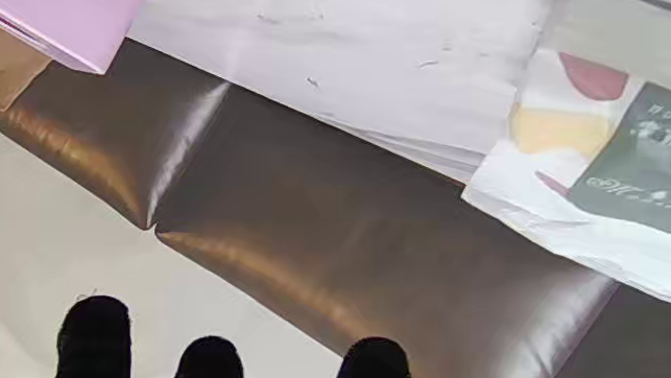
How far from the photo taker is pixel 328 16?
0.318m

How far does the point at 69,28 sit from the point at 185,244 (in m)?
0.282

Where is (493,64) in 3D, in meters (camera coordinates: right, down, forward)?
(0.066, -0.053, 0.285)

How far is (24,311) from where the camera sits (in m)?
0.564

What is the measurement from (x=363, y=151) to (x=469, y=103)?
22.3cm

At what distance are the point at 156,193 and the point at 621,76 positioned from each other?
0.477 meters

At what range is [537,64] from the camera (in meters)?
0.203

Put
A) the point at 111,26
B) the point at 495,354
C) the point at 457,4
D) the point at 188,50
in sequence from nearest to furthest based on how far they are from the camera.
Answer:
the point at 457,4
the point at 111,26
the point at 495,354
the point at 188,50

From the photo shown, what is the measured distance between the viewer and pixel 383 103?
16.81 inches

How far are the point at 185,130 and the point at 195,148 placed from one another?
0.026 metres

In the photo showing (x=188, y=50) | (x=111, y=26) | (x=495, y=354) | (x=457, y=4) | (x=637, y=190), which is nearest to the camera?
(x=637, y=190)

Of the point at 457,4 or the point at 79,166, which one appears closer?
the point at 457,4

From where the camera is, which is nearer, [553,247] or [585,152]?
[585,152]

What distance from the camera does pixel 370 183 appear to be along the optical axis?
21.88 inches

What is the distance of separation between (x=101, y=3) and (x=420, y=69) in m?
0.184

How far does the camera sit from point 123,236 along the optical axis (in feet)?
1.900

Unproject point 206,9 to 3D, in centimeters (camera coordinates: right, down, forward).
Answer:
(-9.2, -12.4, 40.9)

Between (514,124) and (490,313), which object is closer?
(514,124)

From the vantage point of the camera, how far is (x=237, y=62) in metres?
0.508

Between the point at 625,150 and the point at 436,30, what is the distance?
10.6 cm

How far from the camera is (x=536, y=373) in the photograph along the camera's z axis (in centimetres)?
48.7

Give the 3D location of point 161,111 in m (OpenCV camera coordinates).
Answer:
(-0.191, -0.086, 0.617)

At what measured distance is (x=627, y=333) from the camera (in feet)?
1.603
